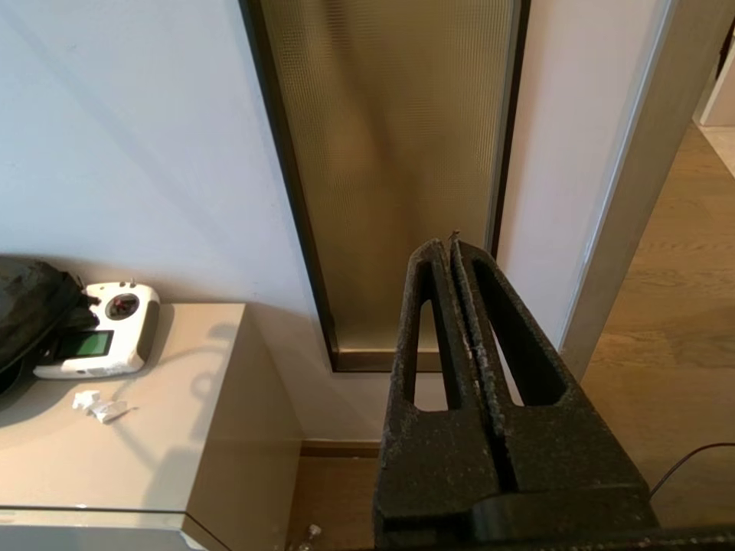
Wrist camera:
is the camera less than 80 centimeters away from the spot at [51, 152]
Yes.
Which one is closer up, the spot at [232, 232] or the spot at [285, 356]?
The spot at [232, 232].
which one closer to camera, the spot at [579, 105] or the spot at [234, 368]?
The spot at [579, 105].
